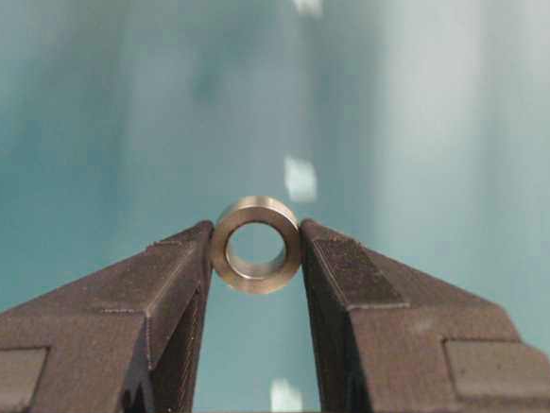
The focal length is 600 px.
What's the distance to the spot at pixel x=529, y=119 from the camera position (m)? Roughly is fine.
~0.21 m.
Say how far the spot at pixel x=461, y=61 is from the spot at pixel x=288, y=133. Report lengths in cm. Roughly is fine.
~7 cm.
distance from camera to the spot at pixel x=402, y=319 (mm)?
~75 mm.
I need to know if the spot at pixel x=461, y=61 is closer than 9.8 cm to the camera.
No.
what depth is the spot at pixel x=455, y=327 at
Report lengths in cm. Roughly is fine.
~7 cm.
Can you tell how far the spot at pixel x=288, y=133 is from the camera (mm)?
~205 mm.
